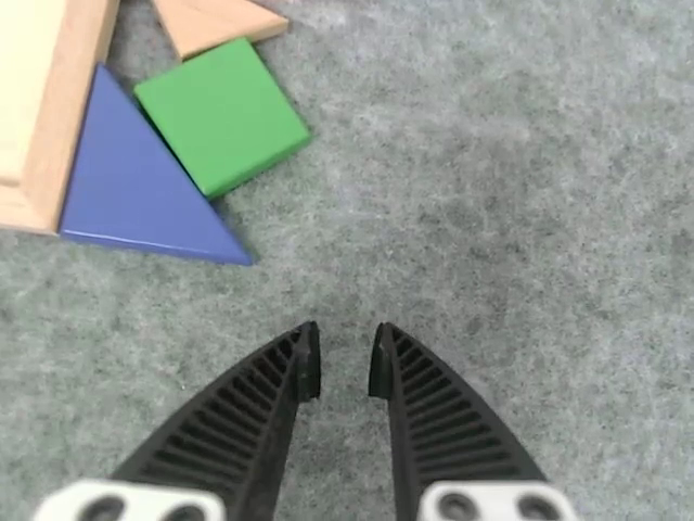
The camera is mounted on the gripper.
the depth at the blue triangle? It's about 12.8 centimetres away.
Measure the width of the green square from the image. I'd put it at 3.5 centimetres.
how far away is the green square from the camera in this shot The camera is 13.7 centimetres from the green square.
